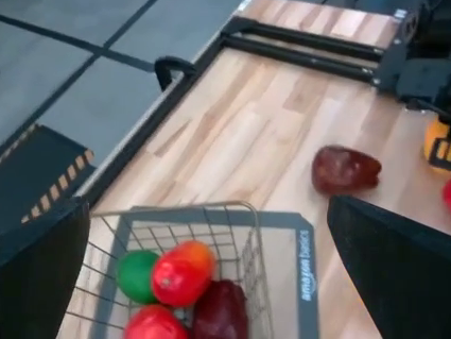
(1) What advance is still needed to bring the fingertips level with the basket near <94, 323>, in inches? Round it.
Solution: 10 in.
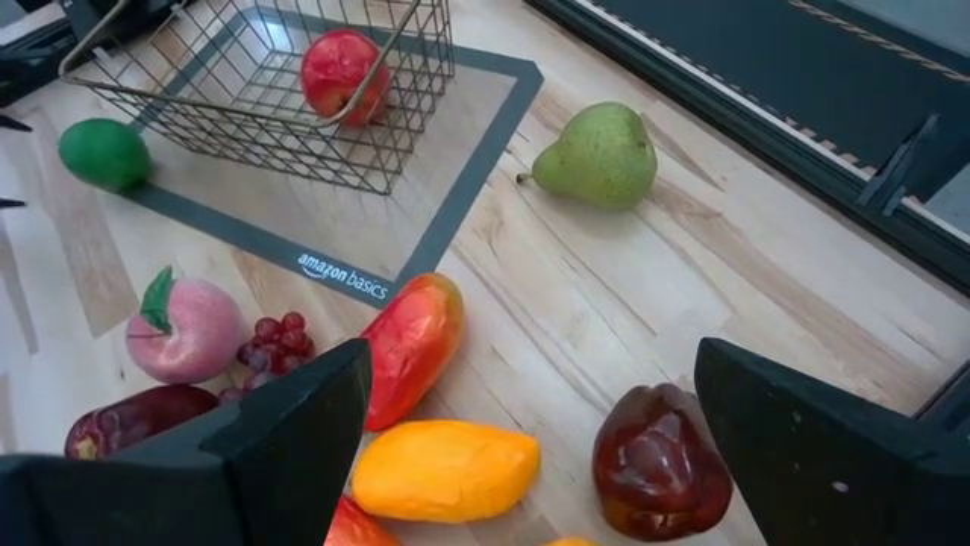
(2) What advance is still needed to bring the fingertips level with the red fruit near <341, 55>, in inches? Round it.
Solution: 14 in.
